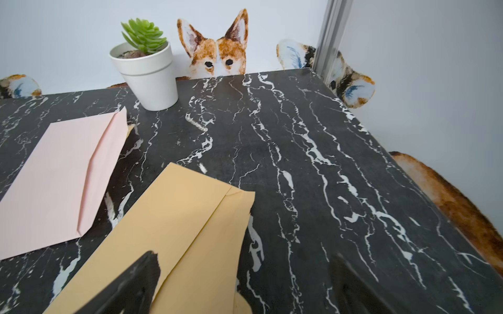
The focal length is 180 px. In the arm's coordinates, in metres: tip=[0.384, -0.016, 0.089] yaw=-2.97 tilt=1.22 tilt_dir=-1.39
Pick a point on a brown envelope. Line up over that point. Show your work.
Brown envelope: pixel (166, 225)
Where the gripper would land: (247, 287)
Gap right in the image ~ -0.085 m
Gap up in the image ~ 0.051 m
Image right, in the arm's axes = (cos(yaw), sin(yaw)) = (cos(-2.97), sin(-2.97)) = (-0.985, -0.171)
Image up, in the arm's axes = (-sin(yaw), cos(yaw)) = (0.171, -0.985)
Move = gap right * image right + gap up * image up = -0.085 * (-0.985, -0.171) + 0.051 * (0.171, -0.985) = (0.092, -0.036) m
Goal = tip + move = (0.384, -0.016) + (0.092, -0.036) = (0.476, -0.052) m
Distance to move = sqrt(0.092**2 + (-0.036)**2) = 0.099 m
Lined up before the move (within 0.02 m)? 0.099 >= 0.02, so no
